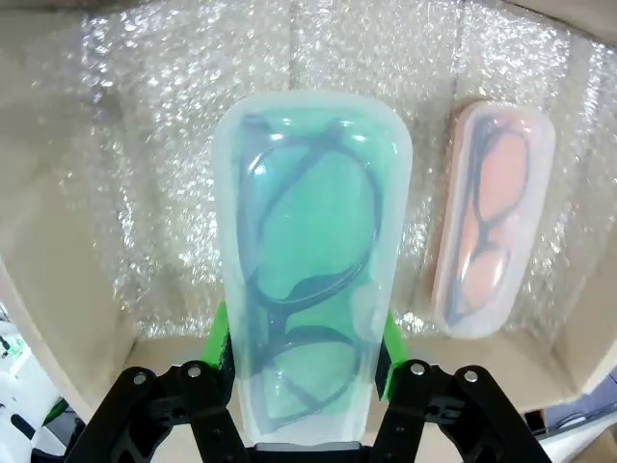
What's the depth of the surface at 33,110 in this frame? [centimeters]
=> 12.9
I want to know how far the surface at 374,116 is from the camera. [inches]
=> 3.8
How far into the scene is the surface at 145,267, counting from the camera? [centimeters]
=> 23.3
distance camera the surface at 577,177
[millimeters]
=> 188
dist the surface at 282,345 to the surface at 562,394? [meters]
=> 0.238
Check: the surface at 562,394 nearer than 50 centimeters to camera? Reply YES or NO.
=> YES
